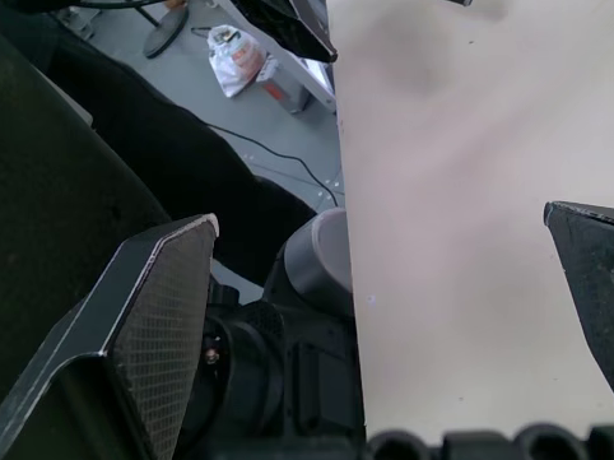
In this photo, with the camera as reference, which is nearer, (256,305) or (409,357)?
(409,357)

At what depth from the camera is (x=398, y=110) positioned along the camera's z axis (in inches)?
9.13

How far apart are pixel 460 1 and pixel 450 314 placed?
13.2cm

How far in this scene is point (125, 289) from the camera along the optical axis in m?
0.071

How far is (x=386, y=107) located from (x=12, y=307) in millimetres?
173

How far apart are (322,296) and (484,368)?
9.96 inches

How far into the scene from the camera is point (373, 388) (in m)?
0.172

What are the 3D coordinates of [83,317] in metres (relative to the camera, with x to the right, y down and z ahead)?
(-0.029, 0.011, 0.068)

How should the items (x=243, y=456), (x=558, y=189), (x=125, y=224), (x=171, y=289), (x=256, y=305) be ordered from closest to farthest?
1. (x=243, y=456)
2. (x=171, y=289)
3. (x=558, y=189)
4. (x=125, y=224)
5. (x=256, y=305)

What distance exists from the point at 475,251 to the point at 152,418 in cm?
12.7

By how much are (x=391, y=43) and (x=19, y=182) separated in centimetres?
18.4

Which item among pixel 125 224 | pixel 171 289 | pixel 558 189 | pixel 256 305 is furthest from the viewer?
pixel 256 305

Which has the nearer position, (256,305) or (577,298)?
(577,298)

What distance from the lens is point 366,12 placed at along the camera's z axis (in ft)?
0.949

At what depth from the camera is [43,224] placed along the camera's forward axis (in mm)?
191

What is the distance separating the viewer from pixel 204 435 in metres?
0.268

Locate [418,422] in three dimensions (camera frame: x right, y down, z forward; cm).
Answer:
(3.5, 6.0, 15.5)

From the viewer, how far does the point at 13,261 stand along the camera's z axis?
0.582 ft

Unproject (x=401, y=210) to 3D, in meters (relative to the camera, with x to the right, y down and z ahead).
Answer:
(0.038, -0.008, 0.201)

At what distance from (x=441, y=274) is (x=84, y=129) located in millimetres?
170

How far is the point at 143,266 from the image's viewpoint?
0.246ft

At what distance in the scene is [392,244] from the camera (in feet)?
0.643

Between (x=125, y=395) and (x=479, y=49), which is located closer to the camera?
(x=125, y=395)
